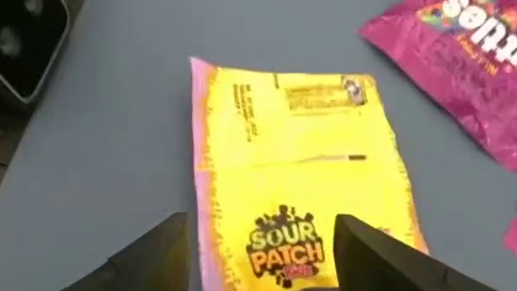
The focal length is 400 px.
Query: Would a leftward sideways sweep of the gripper, in the camera's view, be the direction that could clip the magenta packet at x=484, y=26?
Result: no
Query: If I tell someone standing where the camera is to look right of the yellow square packet at x=294, y=186 to find the magenta packet at x=484, y=26, is that correct advice?
Result: yes
Query: Tearing strips off a print of this image starting at its top, which of the yellow square packet at x=294, y=186 or the magenta packet at x=484, y=26 is torn away first?
Result: the magenta packet
